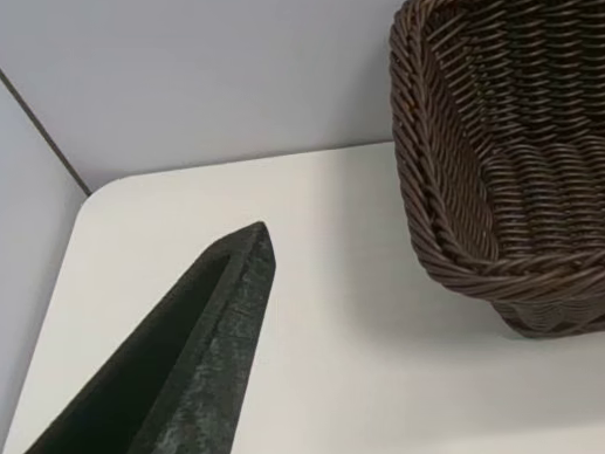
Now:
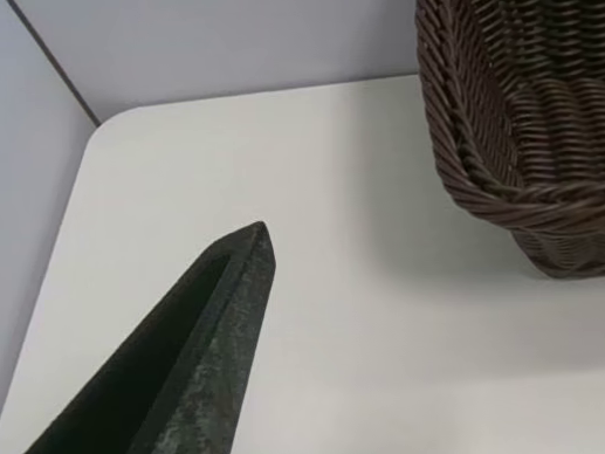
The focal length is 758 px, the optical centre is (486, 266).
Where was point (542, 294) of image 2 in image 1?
[518, 354]
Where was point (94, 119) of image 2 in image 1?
[84, 189]
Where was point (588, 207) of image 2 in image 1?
[554, 278]
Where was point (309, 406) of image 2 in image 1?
out of view
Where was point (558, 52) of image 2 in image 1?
[530, 119]
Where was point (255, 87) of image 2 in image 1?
[241, 155]
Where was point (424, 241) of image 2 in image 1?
[404, 304]
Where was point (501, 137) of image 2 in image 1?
[476, 204]
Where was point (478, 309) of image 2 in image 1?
[456, 370]
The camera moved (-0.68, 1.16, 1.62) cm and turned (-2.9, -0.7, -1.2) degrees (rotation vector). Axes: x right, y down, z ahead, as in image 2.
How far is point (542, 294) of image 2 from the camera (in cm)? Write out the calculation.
In image 1: (518, 354)
Lens distortion: small
With the camera's turn undone = (518, 354) rotated by (2.9, 0.7, 1.2) degrees = (526, 316)
Parallax in y = 316 − 294 = 22 px
Pixels from centre = 316 − 266 = 50 px
Depth = (focal length × move down − pixels from centre × move ahead) ÷ parallax = (758 × 1.16 − 50 × 1.62) ÷ 22 = (879.28 − 81) ÷ 22 = 798.28 ÷ 22 = 36.3 cm
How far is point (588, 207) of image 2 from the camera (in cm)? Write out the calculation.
In image 1: (554, 278)
Lens distortion: small
With the camera's turn undone = (554, 278) rotated by (2.9, 0.7, 1.2) degrees = (564, 241)
Parallax in y = 241 − 207 = 34 px
Pixels from centre = 241 − 266 = -25 px
Depth = (focal length × move down − pixels from centre × move ahead) ÷ parallax = (758 × 1.16 − (-25) × 1.62) ÷ 34 = (879.28 − (-40.5)) ÷ 34 = 919.78 ÷ 34 = 27.1 cm
